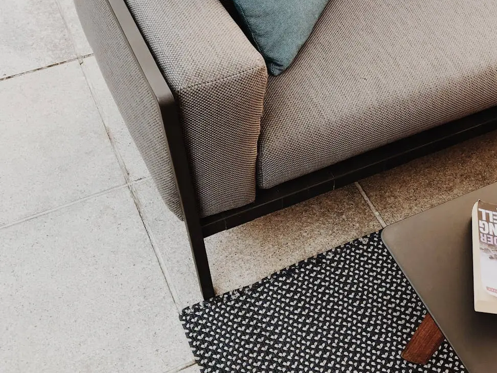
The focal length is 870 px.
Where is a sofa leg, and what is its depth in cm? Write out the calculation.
Location: (200, 260)
Edges: (186, 218), (209, 298)
Size in the image = √((209 − 186)² + (298 − 218)²) = 83 px
Actual size ≈ 15.5 cm
Depth = focal length × actual size ÷ size in the image = 870 × 15.5 ÷ 83 = 162.5 cm
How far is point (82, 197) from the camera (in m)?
1.82
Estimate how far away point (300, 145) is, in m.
1.54
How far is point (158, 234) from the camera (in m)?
1.77
